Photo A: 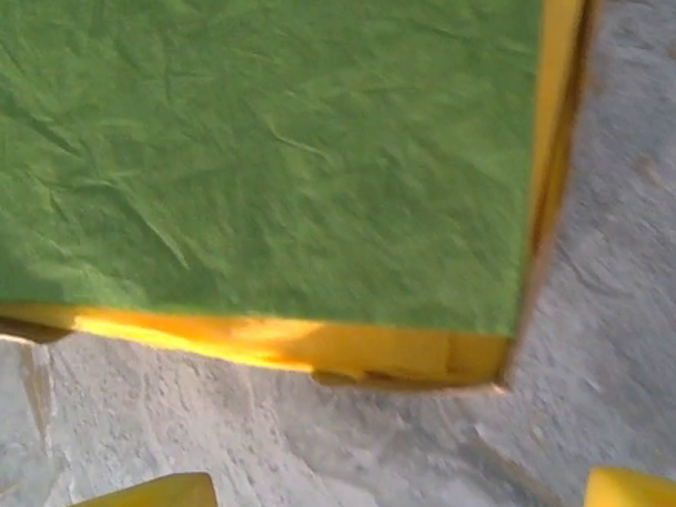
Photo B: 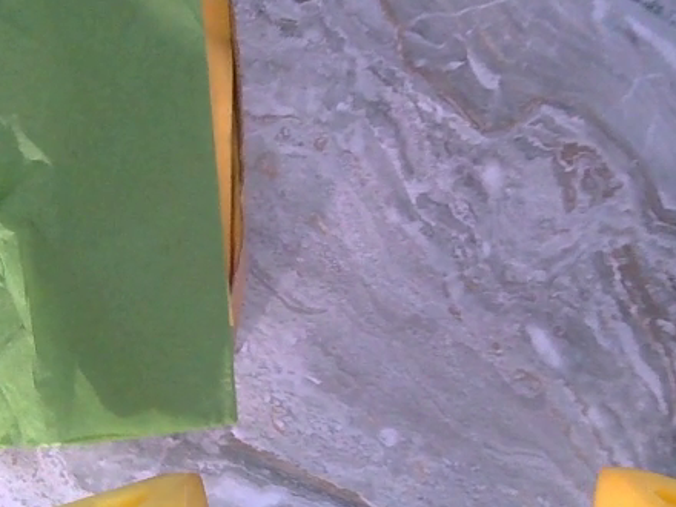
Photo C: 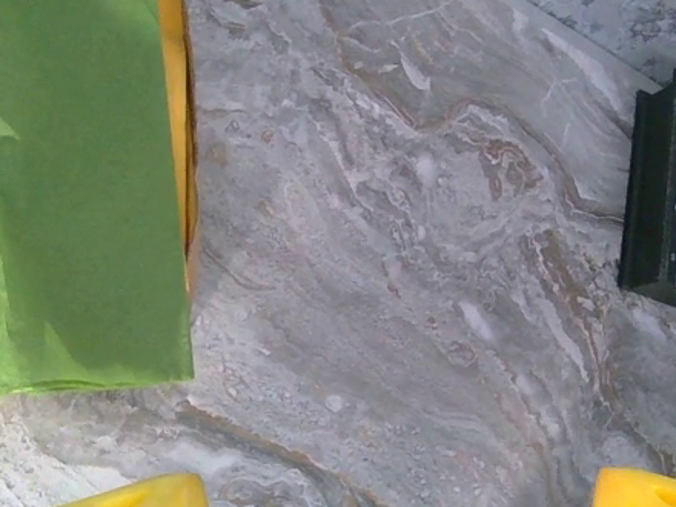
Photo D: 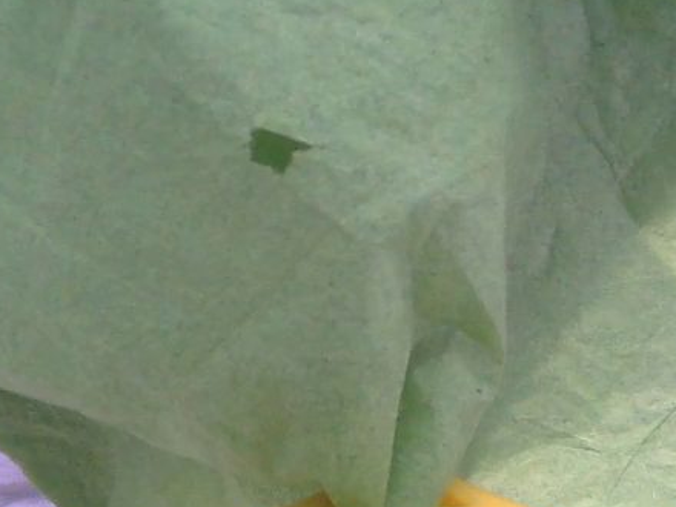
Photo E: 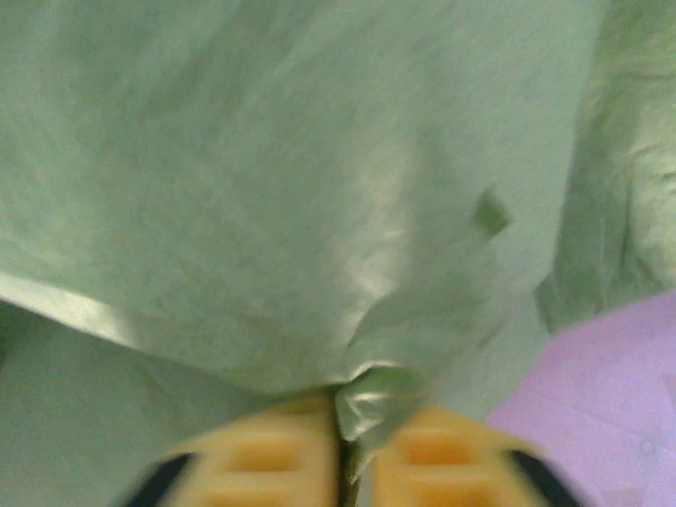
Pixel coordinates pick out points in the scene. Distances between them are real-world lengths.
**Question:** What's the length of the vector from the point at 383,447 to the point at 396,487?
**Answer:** About 1.0 centimeters, straight-line.

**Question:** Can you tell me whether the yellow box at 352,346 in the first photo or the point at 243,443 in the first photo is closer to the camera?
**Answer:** It's the yellow box at 352,346 in the first photo.

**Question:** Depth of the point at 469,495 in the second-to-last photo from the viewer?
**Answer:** Maybe 7.7 centimeters.

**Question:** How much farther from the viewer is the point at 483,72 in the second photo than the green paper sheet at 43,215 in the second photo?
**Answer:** by 15.2 centimeters

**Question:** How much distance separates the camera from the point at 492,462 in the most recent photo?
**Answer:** Roughly 6.0 centimeters from the viewpoint.

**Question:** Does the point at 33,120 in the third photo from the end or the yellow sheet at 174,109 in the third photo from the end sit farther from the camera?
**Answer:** The yellow sheet at 174,109 in the third photo from the end lies farther out.

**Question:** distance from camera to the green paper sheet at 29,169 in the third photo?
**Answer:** I'd estimate 26.9 centimeters.

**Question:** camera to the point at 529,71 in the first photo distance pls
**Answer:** Its depth is about 17.3 centimeters.

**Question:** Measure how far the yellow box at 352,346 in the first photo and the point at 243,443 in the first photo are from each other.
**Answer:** Approximately 8.4 centimeters.

